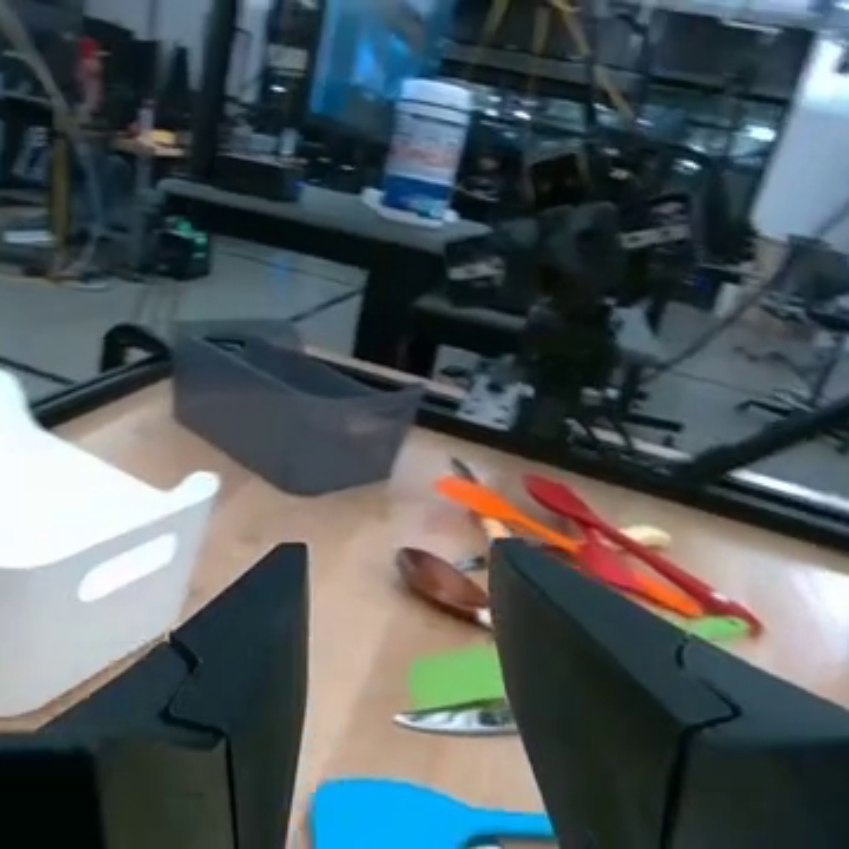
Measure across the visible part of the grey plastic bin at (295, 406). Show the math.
Physical size: about 20.4 cm
Edge pixels: (173, 354), (395, 457)
Apparent size = sqrt((395 - 173)^2 + (457 - 354)^2) = 245 px
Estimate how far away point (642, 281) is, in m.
0.558
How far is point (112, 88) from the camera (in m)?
4.242
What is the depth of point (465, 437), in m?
0.767
